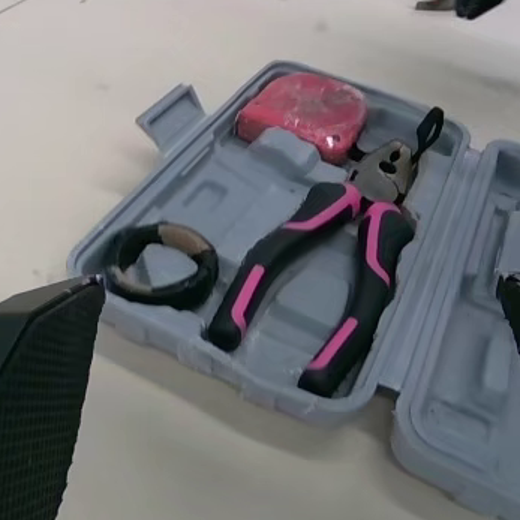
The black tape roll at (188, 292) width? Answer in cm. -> about 4.3cm
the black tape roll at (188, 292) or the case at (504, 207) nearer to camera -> the black tape roll
